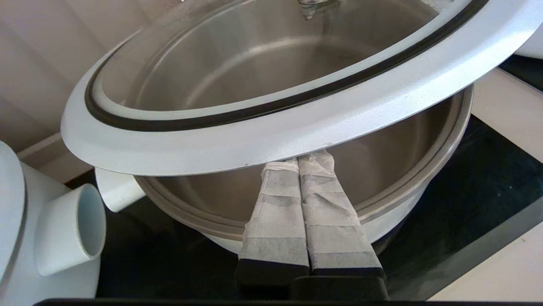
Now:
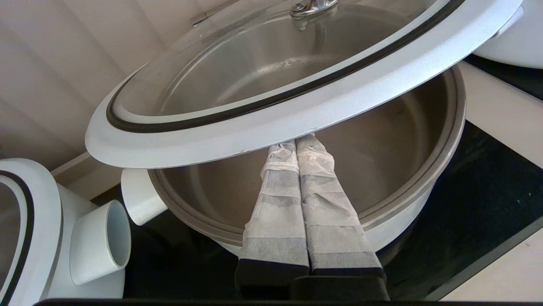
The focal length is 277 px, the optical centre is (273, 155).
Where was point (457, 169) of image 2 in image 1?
[454, 161]
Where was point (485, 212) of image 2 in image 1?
[481, 205]
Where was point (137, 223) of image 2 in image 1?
[112, 210]
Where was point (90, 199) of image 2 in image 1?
[64, 183]
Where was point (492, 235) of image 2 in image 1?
[488, 230]
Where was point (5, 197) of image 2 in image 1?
out of view
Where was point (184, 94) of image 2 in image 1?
[167, 69]
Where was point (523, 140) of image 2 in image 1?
[523, 132]
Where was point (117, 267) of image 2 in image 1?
[88, 258]
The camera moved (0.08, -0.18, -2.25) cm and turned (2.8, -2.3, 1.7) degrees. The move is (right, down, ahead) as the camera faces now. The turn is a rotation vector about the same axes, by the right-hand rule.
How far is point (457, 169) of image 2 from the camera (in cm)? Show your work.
Match in image 1: (454, 161)
Lens distortion: small
Without the rotation = (454, 161) rotated by (-2.8, 2.3, -1.7) degrees = (471, 169)
Parallax in x = 471 - 457 = 14 px
Pixels from centre = 471 - 273 = 198 px
Depth = (focal length * move right - pixels from centre * move ahead) / parallax = (277 * 0.08 - 198 * (-2.25)) / 14 = (22.16 - (-445.5)) / 14 = 467.66 / 14 = 33.4 cm
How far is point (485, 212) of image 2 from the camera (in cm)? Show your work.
Match in image 1: (481, 205)
Lens distortion: small
Without the rotation = (481, 205) rotated by (-2.8, 2.3, -1.7) degrees = (503, 214)
Parallax in x = 503 - 485 = 18 px
Pixels from centre = 503 - 273 = 230 px
Depth = (focal length * move right - pixels from centre * move ahead) / parallax = (277 * 0.08 - 230 * (-2.25)) / 18 = (22.16 - (-517.5)) / 18 = 539.66 / 18 = 30.0 cm
